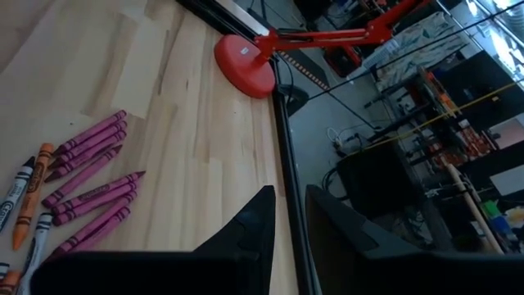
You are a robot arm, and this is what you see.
(1) so is the crayon at [20, 230] left of the tool tip or what
Solution: yes
(2) In the gripper's camera frame: up or down to point at the crayon at [20, 230]? Answer in a sentence.
Solution: I'd say down.
(3) If the end effector travels 30 mm straight along where it's pointed, does it stop short of the crayon at [20, 230]?
Solution: yes
